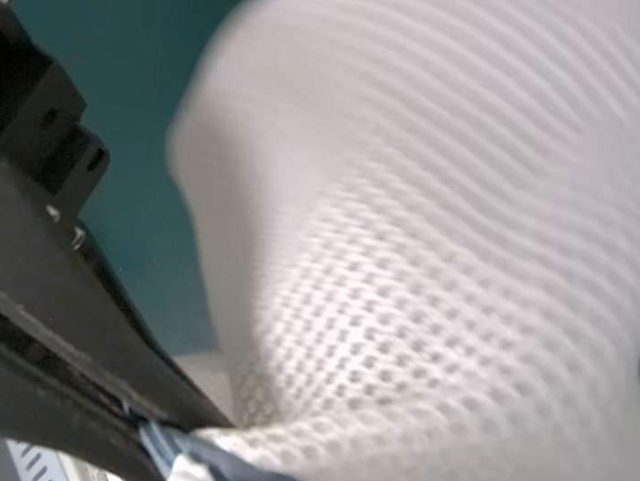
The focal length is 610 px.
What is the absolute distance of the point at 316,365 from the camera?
0.382 ft

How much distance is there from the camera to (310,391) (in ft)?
0.38

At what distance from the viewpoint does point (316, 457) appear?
0.348 ft

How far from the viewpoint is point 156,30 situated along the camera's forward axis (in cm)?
51.2

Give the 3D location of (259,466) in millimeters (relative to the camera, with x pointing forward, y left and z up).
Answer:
(104, 11, -35)

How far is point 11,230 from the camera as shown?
0.346ft

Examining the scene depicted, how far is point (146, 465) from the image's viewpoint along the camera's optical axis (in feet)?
0.42

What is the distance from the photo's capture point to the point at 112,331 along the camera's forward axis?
0.12m

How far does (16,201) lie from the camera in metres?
0.10

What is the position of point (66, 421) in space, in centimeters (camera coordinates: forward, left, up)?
(12.1, 5.4, -3.6)

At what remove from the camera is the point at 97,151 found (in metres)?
0.14

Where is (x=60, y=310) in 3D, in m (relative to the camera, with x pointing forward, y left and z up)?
(0.110, 0.050, -0.013)
